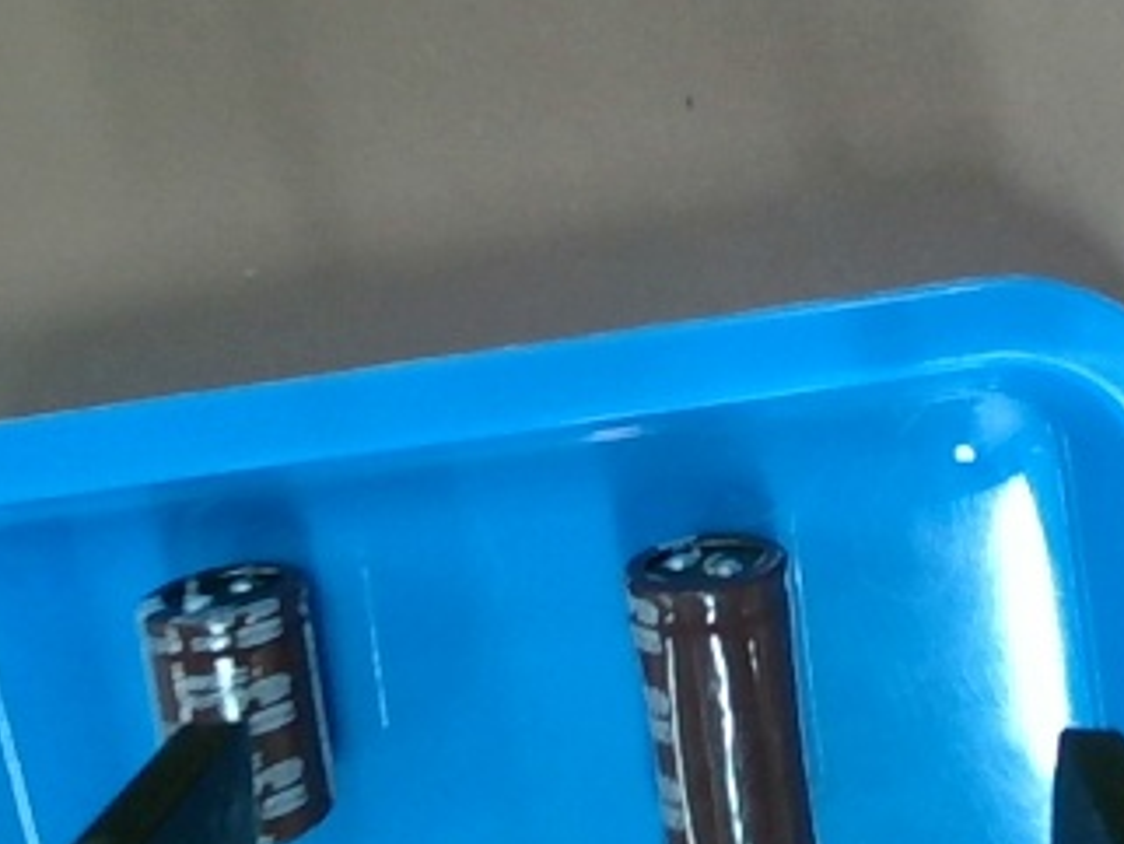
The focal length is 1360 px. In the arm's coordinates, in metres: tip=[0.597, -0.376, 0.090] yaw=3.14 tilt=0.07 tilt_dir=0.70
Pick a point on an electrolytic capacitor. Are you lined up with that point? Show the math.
Electrolytic capacitor: pixel (723, 719)
Where the gripper would land: (701, 603)
Gap right in the picture ≈ 0.004 m
Gap up in the picture ≈ -0.022 m
Picture right, in the arm's axes = (cos(yaw), sin(yaw)) = (cos(3.14), sin(3.14)) = (-1.000, 0.002)
Picture up, in the arm's axes = (-sin(yaw), cos(yaw)) = (-0.002, -1.000)
Move = gap right × picture right + gap up × picture up = 0.004 × (-1.000, 0.002) + (-0.022) × (-0.002, -1.000) = (-0.004, 0.022) m
Goal = tip + move = (0.597, -0.376) + (-0.004, 0.022) = (0.593, -0.354) m
Length of the move = √((-0.004)² + 0.022²) = 0.022 m
Lined up (within 0.02 m)? 0.022 ≥ 0.02, so no
